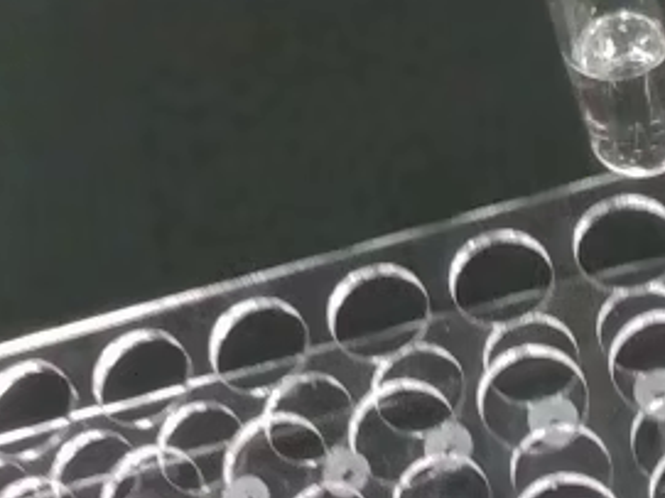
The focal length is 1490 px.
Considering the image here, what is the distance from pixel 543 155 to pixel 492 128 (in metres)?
0.016

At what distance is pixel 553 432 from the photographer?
0.973 feet

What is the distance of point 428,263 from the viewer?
0.945ft

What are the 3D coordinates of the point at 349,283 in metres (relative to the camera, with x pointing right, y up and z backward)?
(0.003, -0.007, -0.290)

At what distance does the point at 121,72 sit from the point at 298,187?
0.235 ft

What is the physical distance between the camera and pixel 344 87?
0.398 metres

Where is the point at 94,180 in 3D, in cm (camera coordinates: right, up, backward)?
(-6.5, 1.9, -40.5)

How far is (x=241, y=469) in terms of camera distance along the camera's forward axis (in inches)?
12.22

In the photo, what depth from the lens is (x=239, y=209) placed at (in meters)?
0.387

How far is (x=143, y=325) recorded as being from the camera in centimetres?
29.4

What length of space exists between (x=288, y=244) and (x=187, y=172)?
39 mm

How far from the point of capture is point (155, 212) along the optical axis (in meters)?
0.394

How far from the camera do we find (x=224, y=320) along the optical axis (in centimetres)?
29.3

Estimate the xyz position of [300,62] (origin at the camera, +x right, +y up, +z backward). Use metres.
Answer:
(-0.009, 0.051, -0.406)

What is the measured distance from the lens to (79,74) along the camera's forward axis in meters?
0.426
